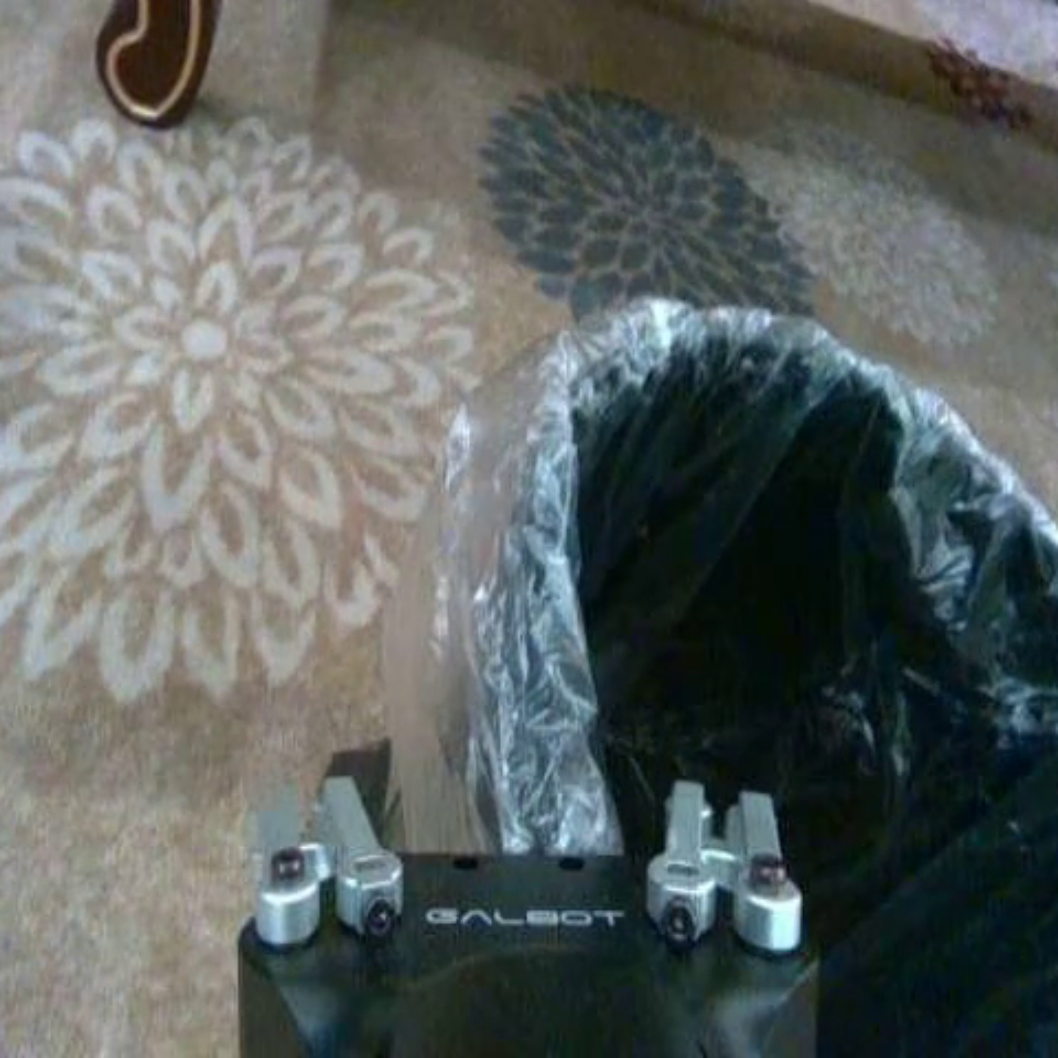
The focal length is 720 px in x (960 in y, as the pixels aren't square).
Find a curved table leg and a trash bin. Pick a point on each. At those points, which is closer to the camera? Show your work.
Curved table leg: pixel (155, 42), depth ~ 57.2 cm
Trash bin: pixel (913, 693), depth ~ 27.2 cm
Depths: 27.2 < 57.2
Closer to the camera: trash bin
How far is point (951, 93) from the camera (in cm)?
114.2
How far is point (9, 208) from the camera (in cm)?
53.4
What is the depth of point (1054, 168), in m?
1.10
